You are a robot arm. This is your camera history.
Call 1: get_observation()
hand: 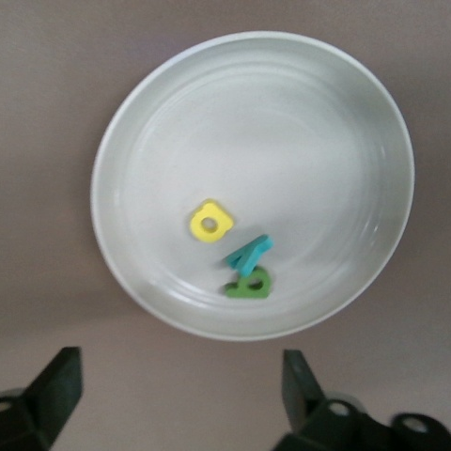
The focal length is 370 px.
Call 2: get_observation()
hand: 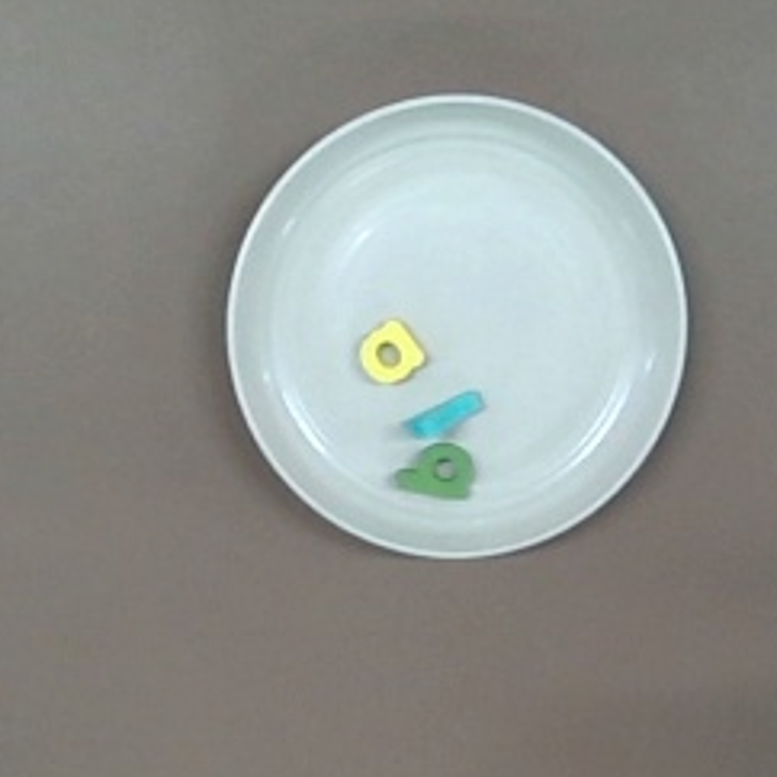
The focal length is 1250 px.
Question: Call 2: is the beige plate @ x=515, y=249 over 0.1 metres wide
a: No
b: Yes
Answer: b

